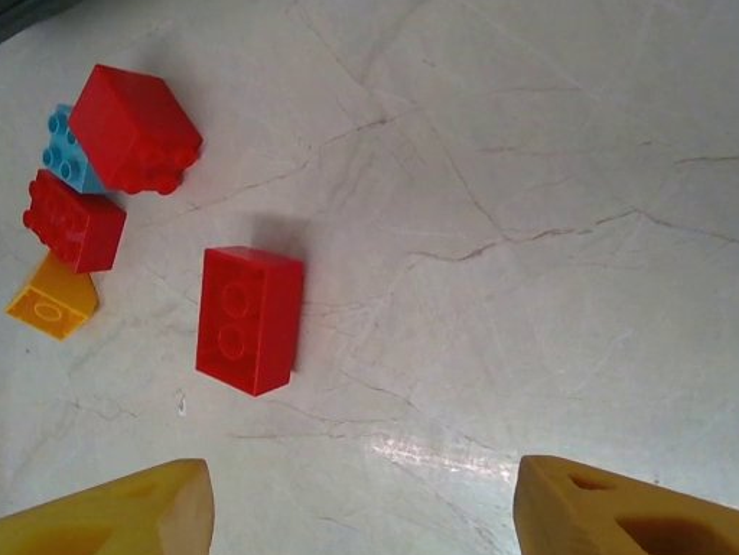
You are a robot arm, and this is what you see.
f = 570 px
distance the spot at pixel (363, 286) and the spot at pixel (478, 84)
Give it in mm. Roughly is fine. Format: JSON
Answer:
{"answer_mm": 76}
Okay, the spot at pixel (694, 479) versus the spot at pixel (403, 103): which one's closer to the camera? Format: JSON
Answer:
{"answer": "spot at pixel (694, 479)"}
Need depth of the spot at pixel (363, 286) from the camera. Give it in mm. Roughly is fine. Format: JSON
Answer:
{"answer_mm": 199}
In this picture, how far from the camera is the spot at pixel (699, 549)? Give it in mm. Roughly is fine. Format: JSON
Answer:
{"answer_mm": 70}
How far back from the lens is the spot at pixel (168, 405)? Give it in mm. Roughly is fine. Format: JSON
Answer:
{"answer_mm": 264}
